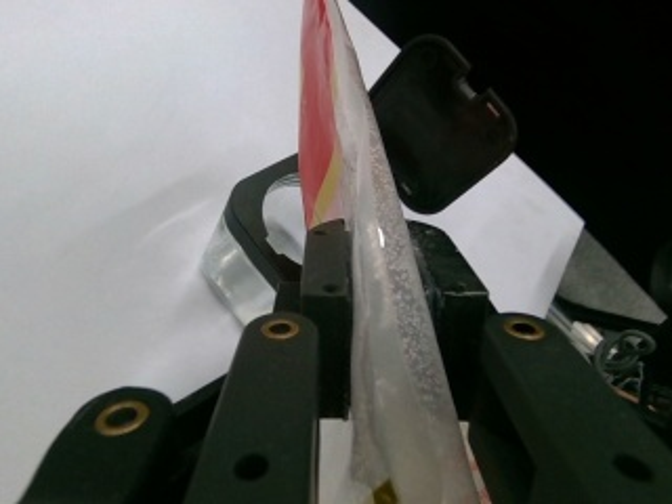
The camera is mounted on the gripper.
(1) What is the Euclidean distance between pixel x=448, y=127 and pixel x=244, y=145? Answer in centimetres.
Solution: About 16.8 centimetres
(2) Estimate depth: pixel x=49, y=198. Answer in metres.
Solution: About 0.261 metres
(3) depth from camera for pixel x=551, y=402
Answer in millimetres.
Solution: About 62 millimetres
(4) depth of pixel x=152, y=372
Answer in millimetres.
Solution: About 247 millimetres
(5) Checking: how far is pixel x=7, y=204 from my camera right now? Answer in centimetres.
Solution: About 25.0 centimetres
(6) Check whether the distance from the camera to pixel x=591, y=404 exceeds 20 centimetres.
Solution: No
